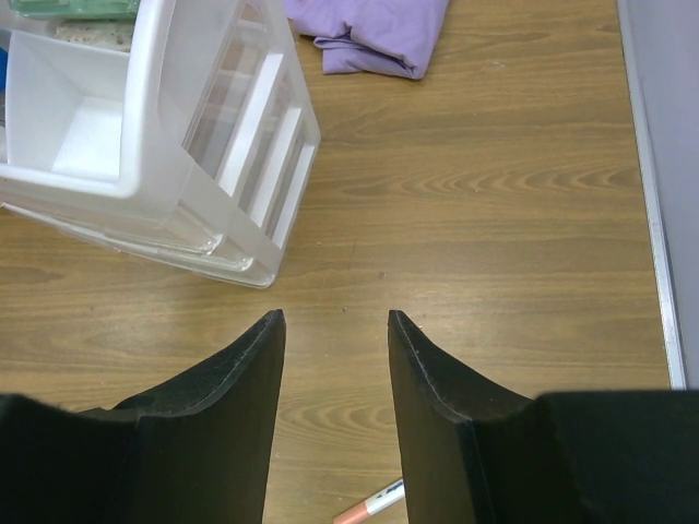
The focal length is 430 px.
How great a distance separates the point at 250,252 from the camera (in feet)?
1.083

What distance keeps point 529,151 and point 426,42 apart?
0.485 feet

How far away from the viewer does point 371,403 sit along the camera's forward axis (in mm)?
375

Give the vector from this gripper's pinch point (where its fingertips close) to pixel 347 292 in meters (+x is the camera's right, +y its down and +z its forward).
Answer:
(0.002, 0.006, 0.250)

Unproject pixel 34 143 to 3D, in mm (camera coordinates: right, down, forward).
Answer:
(-155, -59, 207)

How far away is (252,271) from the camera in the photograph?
14.23 inches

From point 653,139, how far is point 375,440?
391mm

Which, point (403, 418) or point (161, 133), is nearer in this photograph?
point (403, 418)

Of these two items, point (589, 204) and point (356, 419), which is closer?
point (356, 419)

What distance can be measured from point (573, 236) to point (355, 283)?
0.206 meters

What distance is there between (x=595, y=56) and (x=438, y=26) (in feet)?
0.535

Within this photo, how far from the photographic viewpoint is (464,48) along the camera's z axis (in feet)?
1.463

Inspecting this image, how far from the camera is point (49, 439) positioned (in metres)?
0.040

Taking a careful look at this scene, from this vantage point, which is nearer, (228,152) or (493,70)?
(228,152)

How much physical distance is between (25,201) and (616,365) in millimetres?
448

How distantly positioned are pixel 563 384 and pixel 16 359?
50.9 centimetres

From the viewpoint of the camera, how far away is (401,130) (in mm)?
431

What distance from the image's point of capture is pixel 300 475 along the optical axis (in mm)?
367

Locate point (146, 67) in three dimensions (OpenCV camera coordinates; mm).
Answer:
(-84, -80, 173)

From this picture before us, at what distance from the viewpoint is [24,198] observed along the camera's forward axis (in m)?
0.235

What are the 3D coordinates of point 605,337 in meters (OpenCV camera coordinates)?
(0.221, 0.064, 0.371)

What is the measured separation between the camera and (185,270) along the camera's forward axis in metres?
0.418

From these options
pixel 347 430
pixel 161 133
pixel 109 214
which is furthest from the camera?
pixel 347 430

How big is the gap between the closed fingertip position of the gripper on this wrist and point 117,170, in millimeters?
144

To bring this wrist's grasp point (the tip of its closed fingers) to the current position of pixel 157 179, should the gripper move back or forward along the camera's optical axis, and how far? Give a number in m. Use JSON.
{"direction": "forward", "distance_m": 0.048}

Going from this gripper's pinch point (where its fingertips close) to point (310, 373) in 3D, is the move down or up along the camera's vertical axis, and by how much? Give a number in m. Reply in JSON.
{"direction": "down", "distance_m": 0.079}

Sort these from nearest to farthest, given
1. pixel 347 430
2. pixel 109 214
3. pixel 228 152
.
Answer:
pixel 109 214
pixel 228 152
pixel 347 430
